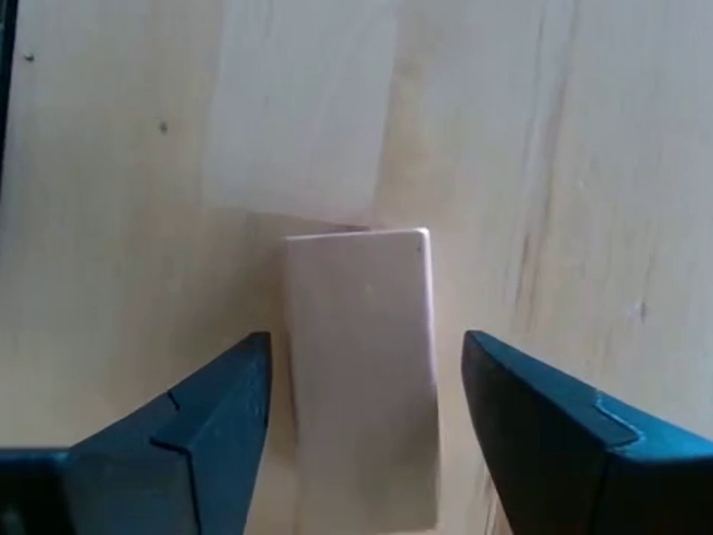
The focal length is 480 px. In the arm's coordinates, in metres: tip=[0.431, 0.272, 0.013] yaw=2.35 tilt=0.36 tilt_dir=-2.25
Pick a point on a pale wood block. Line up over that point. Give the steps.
Pale wood block: pixel (361, 357)
Where the gripper would land: (373, 351)
Offset right in the image: about -0.003 m
Offset up in the image: about 0.001 m
Image right, in the arm's axes = (cos(yaw), sin(yaw)) = (cos(2.35), sin(2.35)) = (-0.703, 0.711)
Image up, in the arm's axes = (-sin(yaw), cos(yaw)) = (-0.711, -0.703)
Move = offset right * image right + offset up * image up = -0.003 * (-0.703, 0.711) + 0.001 * (-0.711, -0.703) = (0.001, -0.003) m
Goal = tip + move = (0.431, 0.272) + (0.001, -0.003) = (0.432, 0.269) m
Distance to move = sqrt(0.001^2 + (-0.003)^2) = 0.003 m
Lined up before the move (within 0.02 m)? 0.003 < 0.02, so yes
